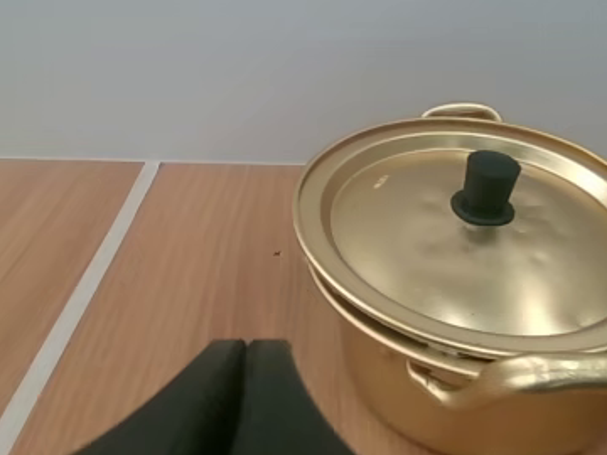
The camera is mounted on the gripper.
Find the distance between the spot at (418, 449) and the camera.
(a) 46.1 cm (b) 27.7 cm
b
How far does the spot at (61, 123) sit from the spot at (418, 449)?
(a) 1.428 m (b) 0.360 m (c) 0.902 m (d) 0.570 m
b
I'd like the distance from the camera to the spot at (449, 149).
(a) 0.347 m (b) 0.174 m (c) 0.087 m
a
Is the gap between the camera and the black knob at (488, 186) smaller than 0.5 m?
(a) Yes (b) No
a
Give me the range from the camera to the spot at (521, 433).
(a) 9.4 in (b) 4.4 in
a
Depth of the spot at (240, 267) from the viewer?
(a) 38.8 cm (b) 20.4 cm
a
